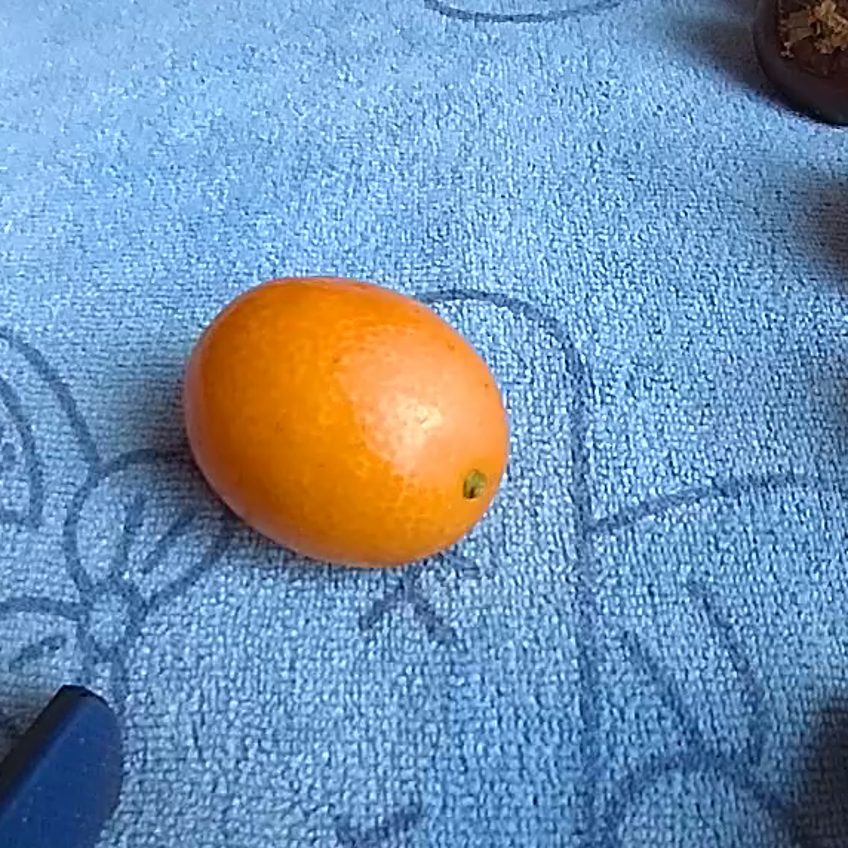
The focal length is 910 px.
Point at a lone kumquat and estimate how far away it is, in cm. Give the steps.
Location: (346, 441)
Endpoints: (192, 355), (496, 489)
Apparent size = sqrt((496 - 192)**2 + (489 - 355)**2) = 332 px
Real size ~ 4.2 cm
Distance = focal length * real size / apparent size = 910 * 4.2 / 332 = 11.5 cm
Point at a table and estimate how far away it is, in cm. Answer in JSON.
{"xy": [353, 77], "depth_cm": 19.5}
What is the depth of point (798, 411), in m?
0.139
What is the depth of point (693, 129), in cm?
18.1
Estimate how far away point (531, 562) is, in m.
0.125
